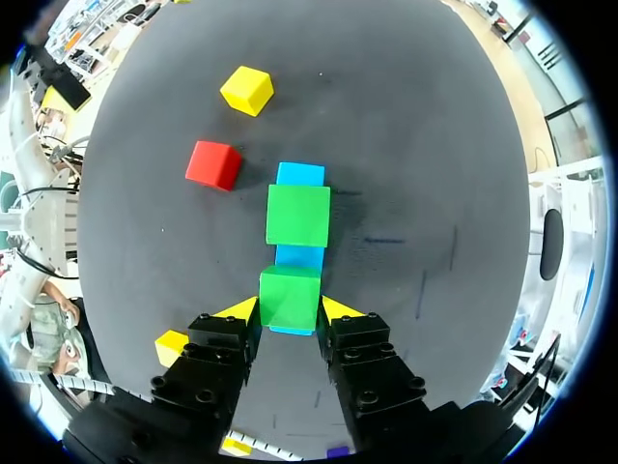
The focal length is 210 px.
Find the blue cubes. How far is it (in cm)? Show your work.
Pixel: (300, 173)
Opposite edges: (277, 174), (324, 174)
Size in the image = 324 - 277 = 47 px
Real size ≈ 3.0 cm
Distance from the camera = focal length · real size / size in the image = 210 · 3.0 / 47 = 13.4 cm
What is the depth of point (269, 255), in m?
0.158
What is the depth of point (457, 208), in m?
0.146
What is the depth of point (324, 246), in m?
0.098
